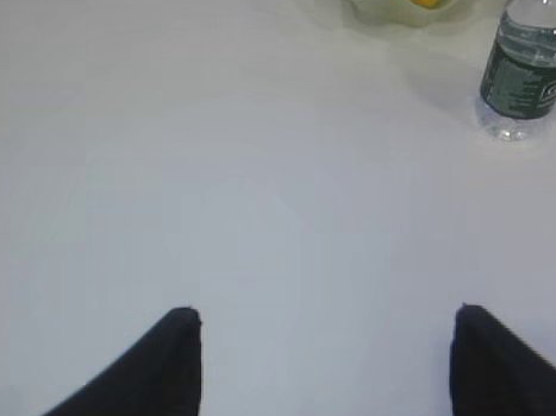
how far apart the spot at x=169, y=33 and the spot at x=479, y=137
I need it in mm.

289 mm

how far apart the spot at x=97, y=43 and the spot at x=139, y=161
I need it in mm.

146 mm

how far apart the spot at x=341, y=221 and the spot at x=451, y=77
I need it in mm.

173 mm

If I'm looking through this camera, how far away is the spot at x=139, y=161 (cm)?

45.8 cm

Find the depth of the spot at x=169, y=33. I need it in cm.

53.7 cm

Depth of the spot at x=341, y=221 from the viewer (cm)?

41.8 cm

